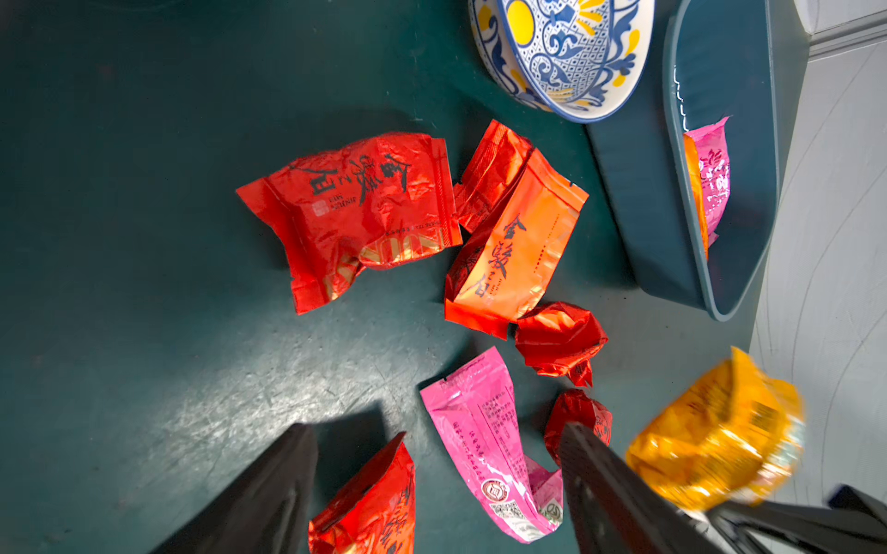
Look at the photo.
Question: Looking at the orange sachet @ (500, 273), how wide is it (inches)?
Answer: 2.1 in, roughly.

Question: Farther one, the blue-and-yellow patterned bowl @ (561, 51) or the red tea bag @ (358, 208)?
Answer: The blue-and-yellow patterned bowl, I'd say.

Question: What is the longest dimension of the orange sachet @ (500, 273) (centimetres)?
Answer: It's 9.9 cm long.

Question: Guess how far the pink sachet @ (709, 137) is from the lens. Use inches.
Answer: Its depth is about 10.5 in.

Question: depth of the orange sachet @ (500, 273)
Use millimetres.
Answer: 174 mm.

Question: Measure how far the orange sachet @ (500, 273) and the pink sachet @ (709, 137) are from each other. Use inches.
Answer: 9.7 in or so.

